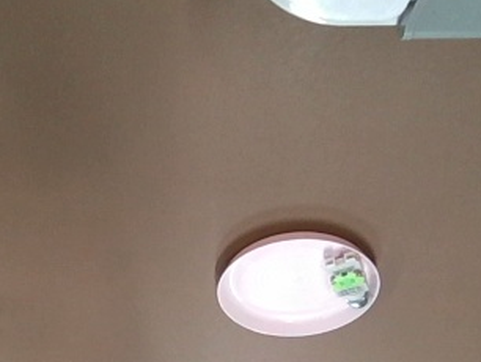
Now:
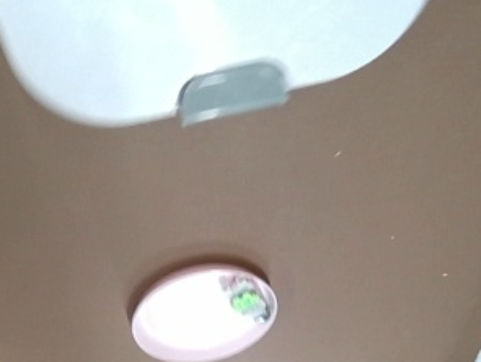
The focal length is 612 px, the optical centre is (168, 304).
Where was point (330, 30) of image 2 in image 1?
out of view
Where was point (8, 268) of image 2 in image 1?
[109, 188]
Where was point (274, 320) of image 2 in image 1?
[368, 308]
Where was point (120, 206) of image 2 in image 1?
[248, 145]
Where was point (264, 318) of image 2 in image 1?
[360, 304]
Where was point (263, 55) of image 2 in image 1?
out of view
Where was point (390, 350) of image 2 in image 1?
out of view
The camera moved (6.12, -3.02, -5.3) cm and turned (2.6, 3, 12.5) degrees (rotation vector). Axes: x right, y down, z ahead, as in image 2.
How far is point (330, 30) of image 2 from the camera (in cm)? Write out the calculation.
Same point in image 1: out of view, so can't triangulate
Estimated depth ≈ 33.4 cm
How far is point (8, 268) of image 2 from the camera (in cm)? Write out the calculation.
Same point in image 1: (109, 188)
Lens distortion: small
With the camera's turn undone = (109, 188) rotated by (-2.6, -3, -12.5) degrees = (56, 235)
Parallax in x = 56 - 8 = 48 px
Pixels from centre = 56 - 168 = -112 px
Depth = (focal length · move right - pixels from centre · move ahead) / parallax = (612 · 6.12 - (-112) · (-5.3)) / 48 = (3745.44 - 593.6) / 48 = 3151.84 / 48 = 65.7 cm
